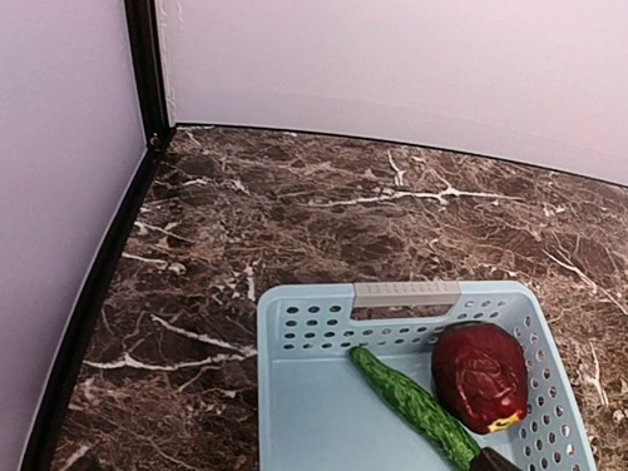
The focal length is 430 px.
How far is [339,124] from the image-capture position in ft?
1.894

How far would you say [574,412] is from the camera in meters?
0.234

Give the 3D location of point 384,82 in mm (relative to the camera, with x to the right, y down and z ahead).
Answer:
(93, -199, 531)

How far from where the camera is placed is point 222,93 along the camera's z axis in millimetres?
548

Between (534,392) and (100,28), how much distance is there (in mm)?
525

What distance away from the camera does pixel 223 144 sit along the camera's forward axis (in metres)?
0.524

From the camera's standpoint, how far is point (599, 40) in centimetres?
45.5

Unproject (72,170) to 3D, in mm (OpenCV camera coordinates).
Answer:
(-224, -63, 355)

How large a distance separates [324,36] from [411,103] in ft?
0.480

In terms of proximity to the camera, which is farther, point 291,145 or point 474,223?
point 291,145

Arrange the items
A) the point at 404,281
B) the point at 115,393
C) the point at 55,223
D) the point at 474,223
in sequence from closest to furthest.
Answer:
the point at 115,393 < the point at 55,223 < the point at 404,281 < the point at 474,223

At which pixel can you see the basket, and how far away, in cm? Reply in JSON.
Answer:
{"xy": [315, 466], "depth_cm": 27.2}

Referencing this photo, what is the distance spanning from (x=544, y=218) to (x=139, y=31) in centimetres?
55.2

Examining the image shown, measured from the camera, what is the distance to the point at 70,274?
0.360 m

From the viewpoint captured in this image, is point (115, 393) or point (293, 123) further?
point (293, 123)

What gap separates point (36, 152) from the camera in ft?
0.967

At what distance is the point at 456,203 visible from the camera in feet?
1.611

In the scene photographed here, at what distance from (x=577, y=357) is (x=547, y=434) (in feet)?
0.463
